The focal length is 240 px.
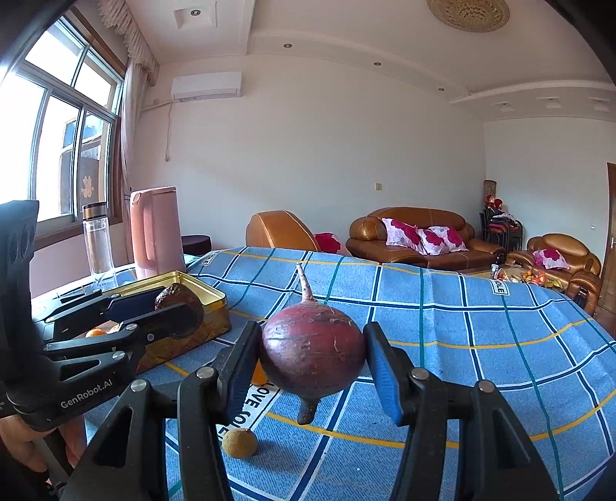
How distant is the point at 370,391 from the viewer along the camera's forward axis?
0.21 metres

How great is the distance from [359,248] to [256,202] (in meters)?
1.22

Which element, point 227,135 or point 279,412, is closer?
point 279,412

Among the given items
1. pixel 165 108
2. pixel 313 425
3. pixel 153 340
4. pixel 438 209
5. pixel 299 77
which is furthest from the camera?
pixel 438 209

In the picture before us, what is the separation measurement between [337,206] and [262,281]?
244.2 centimetres

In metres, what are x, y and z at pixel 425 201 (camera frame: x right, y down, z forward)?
(1.638, -0.911, 3.024)

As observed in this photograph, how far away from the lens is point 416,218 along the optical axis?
273.8cm

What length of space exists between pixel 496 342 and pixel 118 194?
265.6cm

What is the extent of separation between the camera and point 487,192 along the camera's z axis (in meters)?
3.25

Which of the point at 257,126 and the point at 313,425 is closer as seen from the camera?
the point at 313,425

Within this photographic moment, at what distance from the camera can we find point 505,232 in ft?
8.70

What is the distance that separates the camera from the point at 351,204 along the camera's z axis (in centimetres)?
277.7

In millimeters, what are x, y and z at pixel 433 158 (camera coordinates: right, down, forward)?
(1802, -1565, 2893)

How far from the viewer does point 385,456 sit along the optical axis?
13.4 centimetres

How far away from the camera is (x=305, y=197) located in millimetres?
2614

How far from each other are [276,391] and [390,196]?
304.3 centimetres

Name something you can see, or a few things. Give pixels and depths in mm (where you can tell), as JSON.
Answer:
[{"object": "pink kettle", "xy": [156, 231], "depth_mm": 442}, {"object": "small tan fruit", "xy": [240, 443], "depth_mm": 131}, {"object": "clear bottle", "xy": [97, 241]}, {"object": "round purple-red radish", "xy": [313, 355], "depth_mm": 92}]

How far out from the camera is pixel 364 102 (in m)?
2.44
